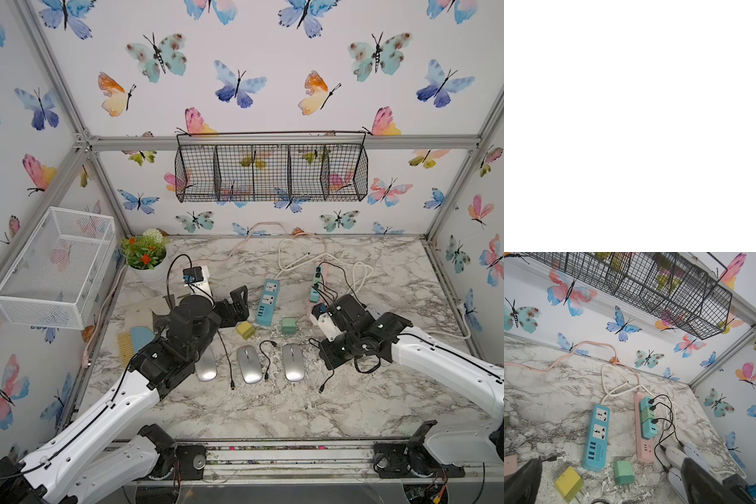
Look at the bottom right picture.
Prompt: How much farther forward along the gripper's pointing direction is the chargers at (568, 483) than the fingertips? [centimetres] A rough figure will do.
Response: About 11 centimetres along the axis.

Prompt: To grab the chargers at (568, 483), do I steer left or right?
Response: Pretty sure it's left.

